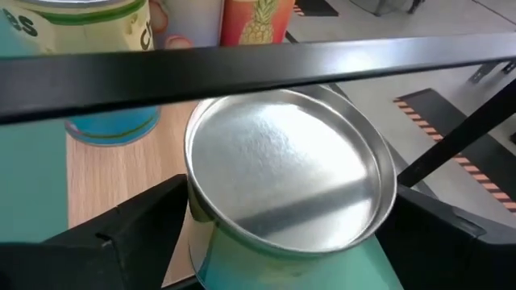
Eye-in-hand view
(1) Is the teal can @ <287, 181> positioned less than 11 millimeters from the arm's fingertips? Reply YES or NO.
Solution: NO
